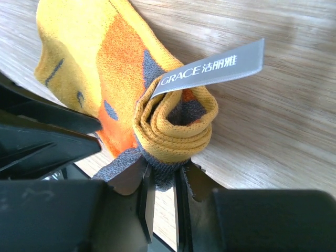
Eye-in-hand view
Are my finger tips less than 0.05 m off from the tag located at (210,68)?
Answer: No
